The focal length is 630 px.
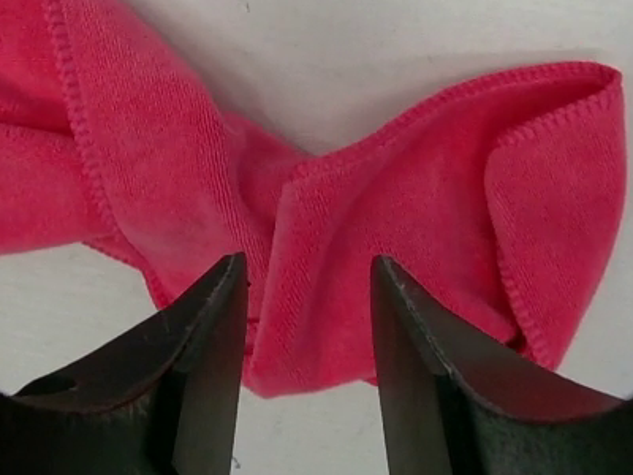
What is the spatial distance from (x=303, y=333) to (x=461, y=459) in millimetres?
165

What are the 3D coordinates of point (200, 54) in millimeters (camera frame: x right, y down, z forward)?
(-43, -68, 228)

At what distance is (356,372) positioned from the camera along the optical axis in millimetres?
241

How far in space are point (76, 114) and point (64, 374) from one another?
0.145m

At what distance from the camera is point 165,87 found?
0.207 meters

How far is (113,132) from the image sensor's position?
20.7cm

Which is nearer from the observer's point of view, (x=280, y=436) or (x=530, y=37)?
(x=530, y=37)

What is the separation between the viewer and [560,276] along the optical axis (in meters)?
0.228

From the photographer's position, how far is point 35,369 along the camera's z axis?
28.9cm

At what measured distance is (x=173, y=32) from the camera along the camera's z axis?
0.226 metres

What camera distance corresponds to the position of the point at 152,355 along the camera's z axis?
0.283 feet

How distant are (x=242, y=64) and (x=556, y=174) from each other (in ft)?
0.394

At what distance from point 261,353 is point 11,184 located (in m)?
0.113

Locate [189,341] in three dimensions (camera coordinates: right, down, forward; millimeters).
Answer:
(-19, 15, 92)

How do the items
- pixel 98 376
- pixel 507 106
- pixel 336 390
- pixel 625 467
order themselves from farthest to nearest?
pixel 336 390 > pixel 507 106 > pixel 98 376 > pixel 625 467

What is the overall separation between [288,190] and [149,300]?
0.327 feet

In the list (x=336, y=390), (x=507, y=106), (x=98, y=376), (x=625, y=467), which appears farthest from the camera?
(x=336, y=390)

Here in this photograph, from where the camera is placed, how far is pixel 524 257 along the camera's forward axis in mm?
226

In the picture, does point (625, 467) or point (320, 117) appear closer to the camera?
point (625, 467)

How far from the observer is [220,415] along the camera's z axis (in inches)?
4.37

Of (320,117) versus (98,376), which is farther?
(320,117)

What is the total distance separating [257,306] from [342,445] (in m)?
0.099

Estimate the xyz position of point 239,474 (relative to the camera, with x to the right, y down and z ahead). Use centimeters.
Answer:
(-3.6, 11.1, 30.2)
